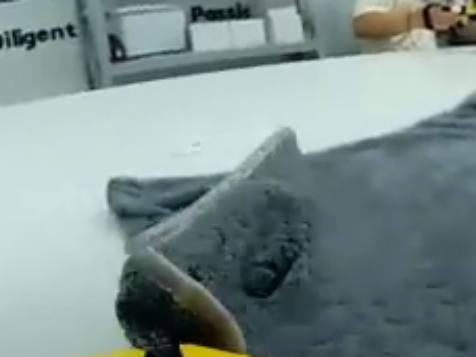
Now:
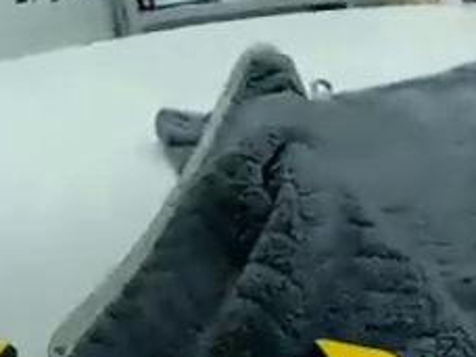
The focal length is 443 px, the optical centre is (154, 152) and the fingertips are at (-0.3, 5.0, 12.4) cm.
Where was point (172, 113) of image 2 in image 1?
[126, 182]
